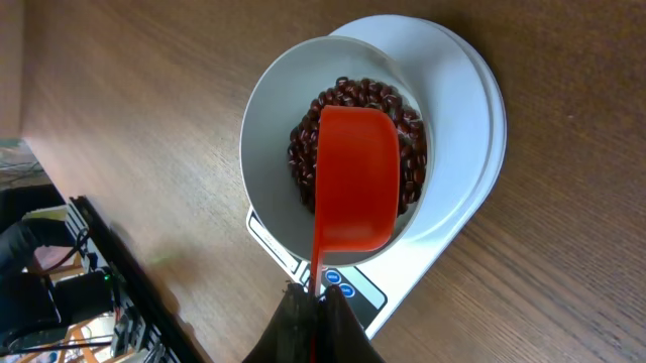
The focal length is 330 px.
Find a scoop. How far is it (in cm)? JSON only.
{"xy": [357, 159], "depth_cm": 10.0}
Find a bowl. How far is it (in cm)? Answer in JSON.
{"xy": [326, 58], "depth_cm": 18.5}
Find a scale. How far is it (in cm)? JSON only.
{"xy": [449, 75], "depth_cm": 17.5}
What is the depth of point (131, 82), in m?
0.447
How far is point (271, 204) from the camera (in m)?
0.210
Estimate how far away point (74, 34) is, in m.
0.542
